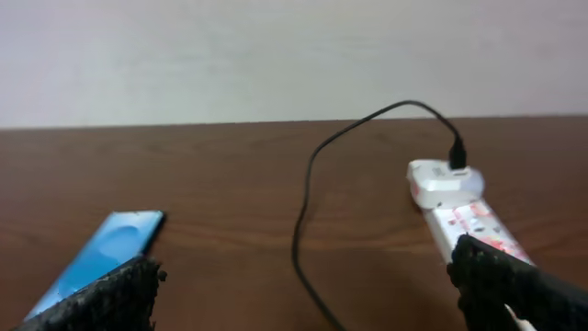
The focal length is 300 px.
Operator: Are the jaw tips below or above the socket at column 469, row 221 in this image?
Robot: In the image, the jaw tips are below the socket at column 469, row 221.
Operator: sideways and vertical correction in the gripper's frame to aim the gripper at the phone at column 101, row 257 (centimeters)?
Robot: The in-plane displacement from the gripper axis to the phone at column 101, row 257 amounts to 20.5 centimeters to the left and 15.3 centimeters down.
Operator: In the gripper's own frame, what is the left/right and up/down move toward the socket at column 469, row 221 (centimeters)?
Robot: It's 18.1 centimeters to the right and 10.8 centimeters down.
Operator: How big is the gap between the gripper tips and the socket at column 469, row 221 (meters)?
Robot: Around 0.278 meters, I'd say.
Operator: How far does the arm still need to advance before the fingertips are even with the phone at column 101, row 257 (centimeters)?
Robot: 17.5 centimeters.
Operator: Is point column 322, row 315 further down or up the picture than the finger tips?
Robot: Point column 322, row 315 is further down in the picture.
